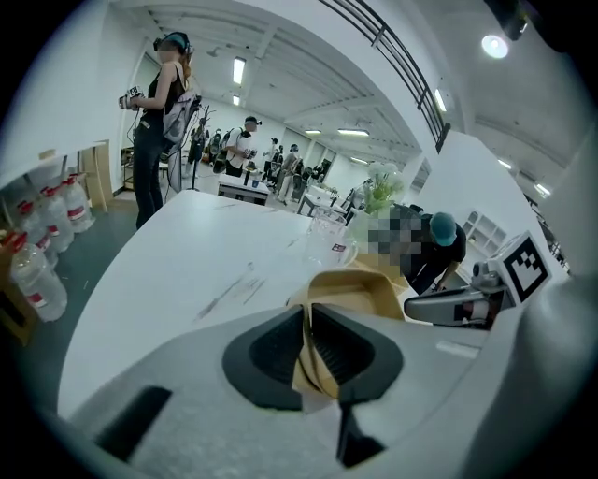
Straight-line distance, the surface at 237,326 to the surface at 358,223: 0.412 metres.
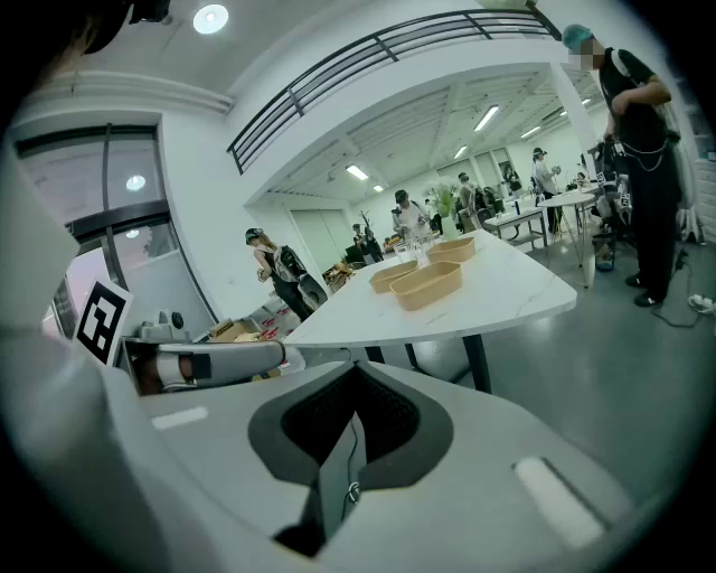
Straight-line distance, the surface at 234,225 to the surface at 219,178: 0.958 metres.
